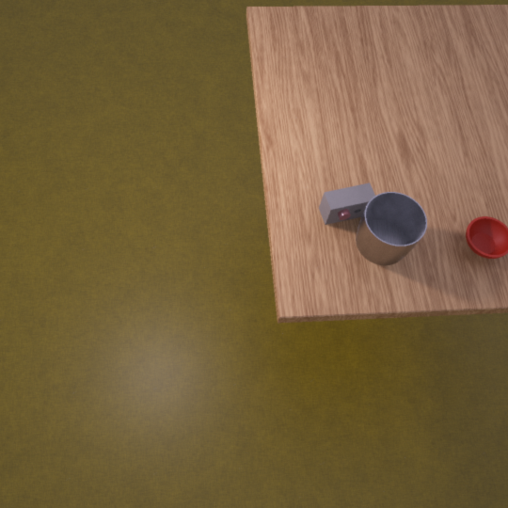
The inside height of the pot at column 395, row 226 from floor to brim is 9 cm.
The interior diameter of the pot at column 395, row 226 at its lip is 11 cm.
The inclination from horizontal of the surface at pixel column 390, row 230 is 0 degrees.
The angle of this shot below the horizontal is 63 degrees.
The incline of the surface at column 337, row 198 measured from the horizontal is 0 degrees.
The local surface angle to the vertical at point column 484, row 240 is 90 degrees.
